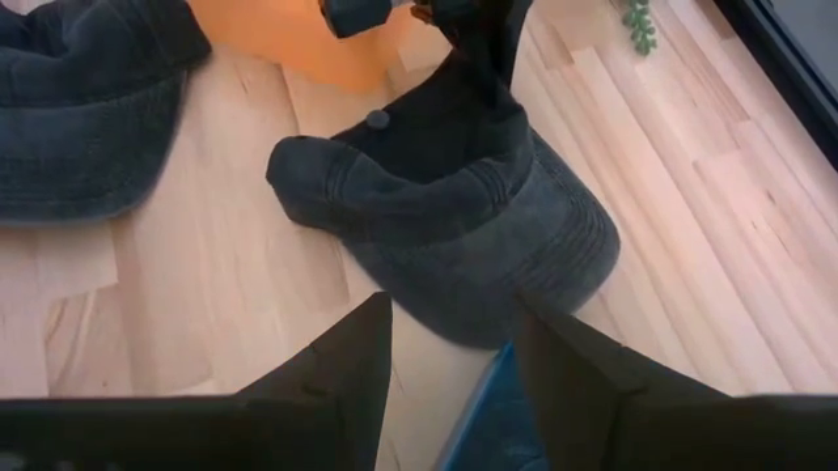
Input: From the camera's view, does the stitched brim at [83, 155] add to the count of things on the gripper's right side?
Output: no
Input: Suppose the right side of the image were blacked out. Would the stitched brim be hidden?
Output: no
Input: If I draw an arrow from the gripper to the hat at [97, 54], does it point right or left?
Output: left
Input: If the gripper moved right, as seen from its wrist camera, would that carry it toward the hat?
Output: no
